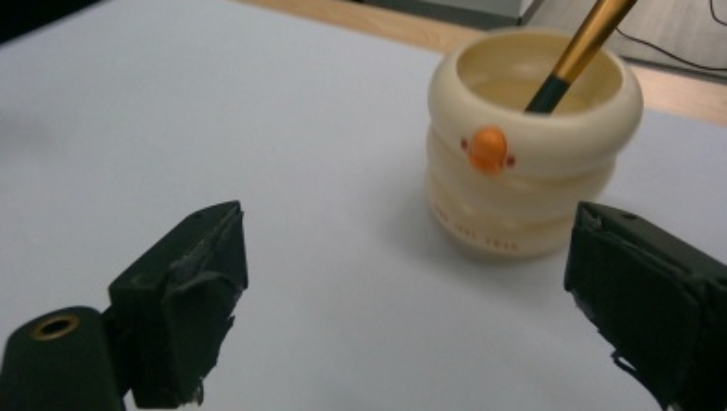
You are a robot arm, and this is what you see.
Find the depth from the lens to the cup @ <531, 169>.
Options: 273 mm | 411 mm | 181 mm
181 mm

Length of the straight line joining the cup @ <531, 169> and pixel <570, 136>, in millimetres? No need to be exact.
21 mm

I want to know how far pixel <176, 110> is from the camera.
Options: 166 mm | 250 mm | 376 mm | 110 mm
376 mm

